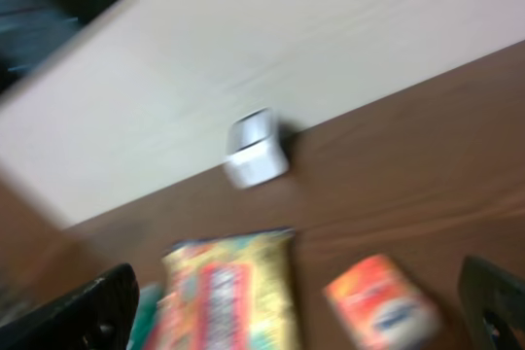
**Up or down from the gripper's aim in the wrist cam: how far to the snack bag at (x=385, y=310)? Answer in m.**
0.107 meters down

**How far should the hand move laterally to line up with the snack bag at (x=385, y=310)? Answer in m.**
0.064 meters right

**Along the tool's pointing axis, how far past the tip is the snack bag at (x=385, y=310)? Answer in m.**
0.089 meters

